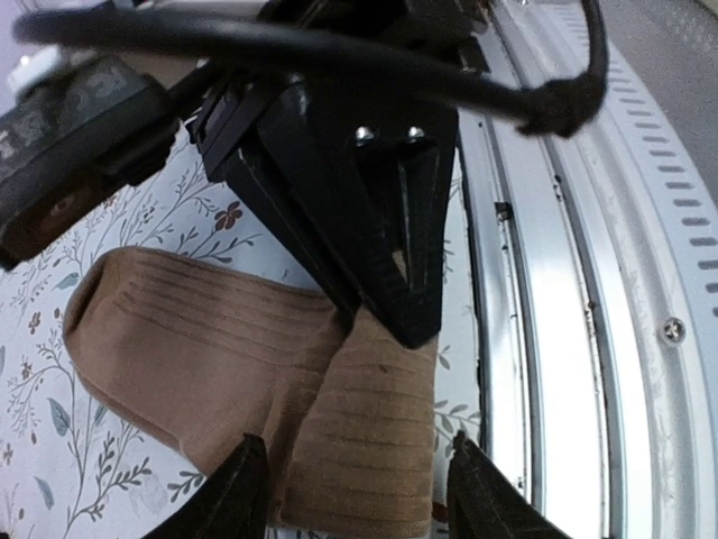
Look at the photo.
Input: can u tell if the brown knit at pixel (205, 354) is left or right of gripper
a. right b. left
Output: b
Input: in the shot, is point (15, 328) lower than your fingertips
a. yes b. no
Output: b
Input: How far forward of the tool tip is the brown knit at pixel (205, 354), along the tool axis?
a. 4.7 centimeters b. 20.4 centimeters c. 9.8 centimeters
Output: a
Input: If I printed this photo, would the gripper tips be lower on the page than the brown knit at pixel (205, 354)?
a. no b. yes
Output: b
